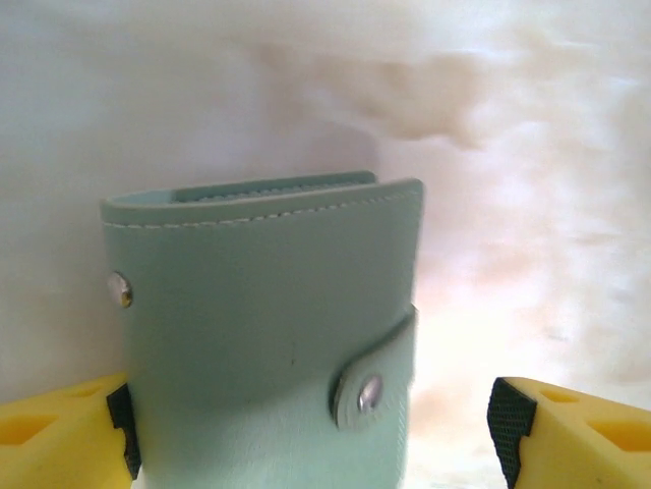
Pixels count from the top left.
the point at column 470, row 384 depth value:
16.5 centimeters
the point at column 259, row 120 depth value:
9.9 centimeters
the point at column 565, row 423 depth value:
6.8 centimeters
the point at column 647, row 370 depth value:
24.1 centimeters
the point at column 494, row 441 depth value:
9.2 centimeters
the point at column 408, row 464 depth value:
16.0 centimeters
